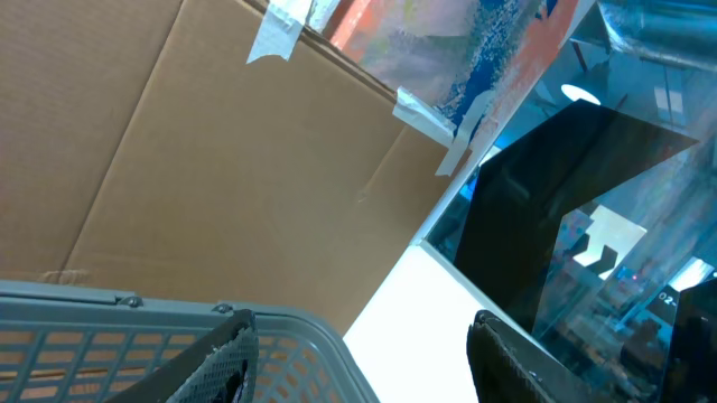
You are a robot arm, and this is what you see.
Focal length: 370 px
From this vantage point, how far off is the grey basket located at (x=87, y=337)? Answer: ~0.353 meters
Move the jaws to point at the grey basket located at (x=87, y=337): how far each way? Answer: 0.267 meters left, 0.202 meters down
